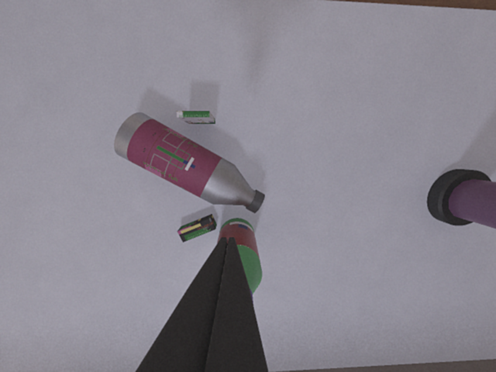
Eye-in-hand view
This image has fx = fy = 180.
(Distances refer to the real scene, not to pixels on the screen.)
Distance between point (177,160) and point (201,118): 6 cm
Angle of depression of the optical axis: 78 degrees
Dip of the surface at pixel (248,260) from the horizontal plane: 62 degrees
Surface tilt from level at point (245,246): 90 degrees
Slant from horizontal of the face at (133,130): 21 degrees
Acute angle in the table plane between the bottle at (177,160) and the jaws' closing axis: 30 degrees
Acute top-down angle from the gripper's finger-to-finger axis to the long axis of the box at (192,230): 22 degrees
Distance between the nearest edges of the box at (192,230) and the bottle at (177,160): 3 cm
